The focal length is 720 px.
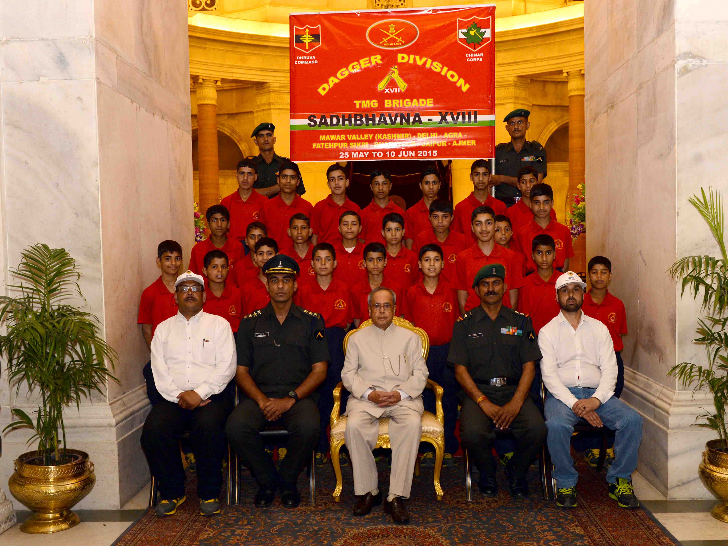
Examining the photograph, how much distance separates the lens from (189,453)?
5738mm

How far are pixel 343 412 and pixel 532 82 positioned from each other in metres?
12.5

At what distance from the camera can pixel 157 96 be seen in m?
6.09

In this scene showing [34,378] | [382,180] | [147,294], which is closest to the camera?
[34,378]

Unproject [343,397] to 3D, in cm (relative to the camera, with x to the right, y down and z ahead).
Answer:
(-15, 94, 542)

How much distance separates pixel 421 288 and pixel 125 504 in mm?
2629

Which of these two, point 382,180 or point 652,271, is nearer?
point 652,271

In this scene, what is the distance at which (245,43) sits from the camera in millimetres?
14613

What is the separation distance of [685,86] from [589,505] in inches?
111

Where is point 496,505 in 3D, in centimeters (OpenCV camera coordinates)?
(86, 151, 464)

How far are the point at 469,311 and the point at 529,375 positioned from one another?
0.67 meters

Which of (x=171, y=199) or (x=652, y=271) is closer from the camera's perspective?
(x=652, y=271)

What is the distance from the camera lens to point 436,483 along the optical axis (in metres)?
4.65

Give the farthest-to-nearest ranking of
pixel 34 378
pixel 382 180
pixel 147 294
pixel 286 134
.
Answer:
pixel 286 134 > pixel 382 180 > pixel 147 294 > pixel 34 378

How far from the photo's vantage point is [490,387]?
196 inches

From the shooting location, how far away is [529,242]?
641 cm

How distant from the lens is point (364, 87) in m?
7.23

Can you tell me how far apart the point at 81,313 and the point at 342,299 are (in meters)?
1.97

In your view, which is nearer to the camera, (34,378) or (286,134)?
(34,378)

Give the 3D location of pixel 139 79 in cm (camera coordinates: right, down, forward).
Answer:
(-176, -151, 563)

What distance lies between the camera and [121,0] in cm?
532

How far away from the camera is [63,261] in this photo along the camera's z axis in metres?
4.70

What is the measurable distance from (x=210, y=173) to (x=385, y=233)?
974cm
